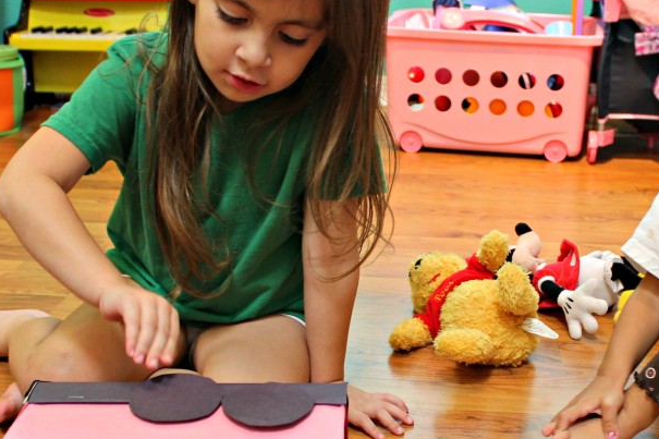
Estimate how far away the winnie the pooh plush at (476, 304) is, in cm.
122.8
